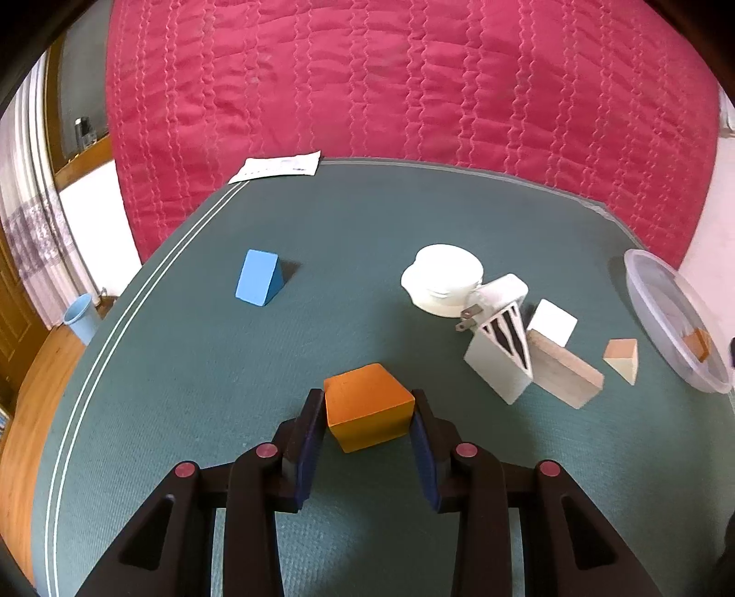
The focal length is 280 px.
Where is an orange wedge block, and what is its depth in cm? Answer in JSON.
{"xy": [365, 404], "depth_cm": 10.1}
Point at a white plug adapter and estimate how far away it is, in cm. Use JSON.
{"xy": [499, 299], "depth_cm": 16.2}
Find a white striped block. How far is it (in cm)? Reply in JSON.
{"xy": [501, 356], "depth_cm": 13.5}
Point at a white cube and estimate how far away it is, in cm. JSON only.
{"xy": [551, 323], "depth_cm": 15.8}
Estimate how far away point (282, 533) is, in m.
0.096
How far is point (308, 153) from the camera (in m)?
0.452
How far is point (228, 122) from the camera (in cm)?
39.6
